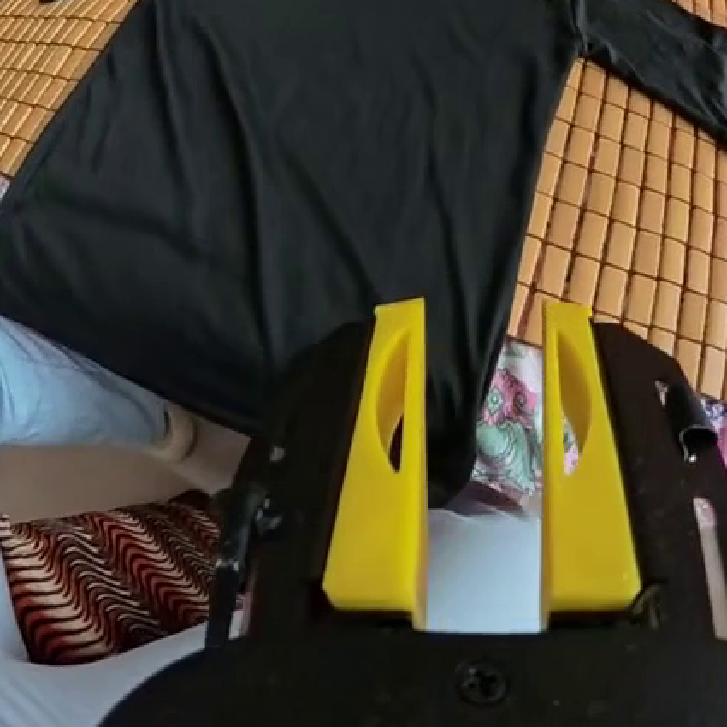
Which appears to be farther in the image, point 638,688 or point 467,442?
point 467,442

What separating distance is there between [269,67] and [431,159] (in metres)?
0.19

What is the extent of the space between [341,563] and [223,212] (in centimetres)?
36.5

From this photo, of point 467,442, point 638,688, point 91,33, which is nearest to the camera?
point 638,688

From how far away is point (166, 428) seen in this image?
87.6cm

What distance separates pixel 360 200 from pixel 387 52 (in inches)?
6.68

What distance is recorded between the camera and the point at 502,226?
1.160ft

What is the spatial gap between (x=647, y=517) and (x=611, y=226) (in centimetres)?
36.0

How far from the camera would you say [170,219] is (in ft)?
1.27

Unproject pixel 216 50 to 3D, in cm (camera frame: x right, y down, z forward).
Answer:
(-16.4, -30.1, 41.4)

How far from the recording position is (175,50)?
0.42m

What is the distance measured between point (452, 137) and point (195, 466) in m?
0.80

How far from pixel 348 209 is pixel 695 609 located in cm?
36.1

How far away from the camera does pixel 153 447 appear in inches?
34.61

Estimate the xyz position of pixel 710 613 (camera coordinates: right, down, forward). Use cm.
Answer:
(4.4, 3.6, 4.9)

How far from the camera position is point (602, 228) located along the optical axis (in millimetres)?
351

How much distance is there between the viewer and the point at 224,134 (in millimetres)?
395

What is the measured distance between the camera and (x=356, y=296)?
0.36m

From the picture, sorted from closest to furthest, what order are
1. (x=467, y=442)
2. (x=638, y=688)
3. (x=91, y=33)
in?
(x=638, y=688) → (x=467, y=442) → (x=91, y=33)

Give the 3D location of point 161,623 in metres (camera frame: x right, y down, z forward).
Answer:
(-0.218, 0.266, 0.451)

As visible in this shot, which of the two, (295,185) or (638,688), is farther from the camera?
(295,185)

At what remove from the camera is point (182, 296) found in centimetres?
37.9

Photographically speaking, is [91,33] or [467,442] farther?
[91,33]
